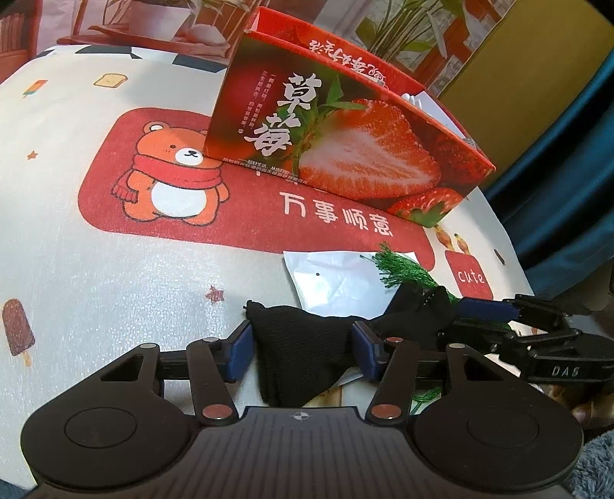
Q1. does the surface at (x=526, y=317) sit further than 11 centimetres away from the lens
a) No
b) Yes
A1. b) Yes

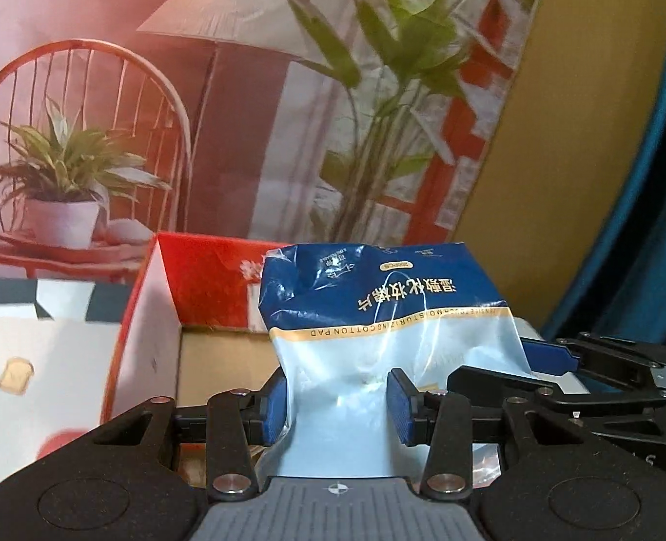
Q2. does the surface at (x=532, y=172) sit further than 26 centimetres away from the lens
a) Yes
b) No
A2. a) Yes

